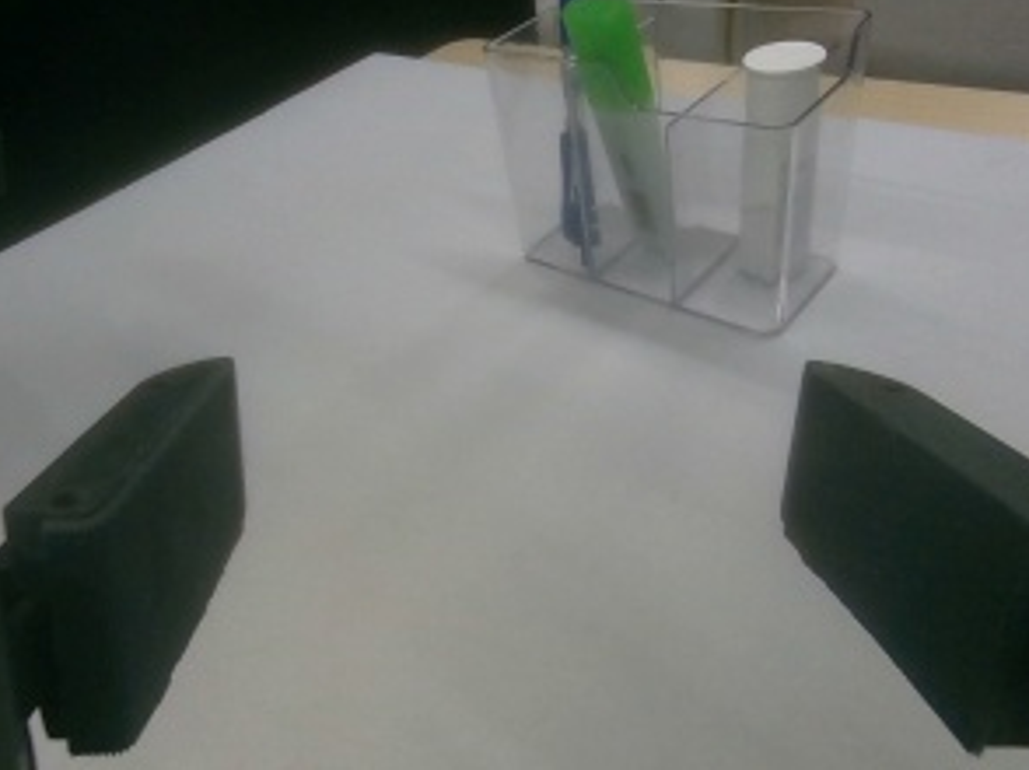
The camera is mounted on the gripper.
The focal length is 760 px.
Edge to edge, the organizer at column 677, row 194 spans 13.1 cm.
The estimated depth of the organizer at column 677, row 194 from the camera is 27.8 cm.
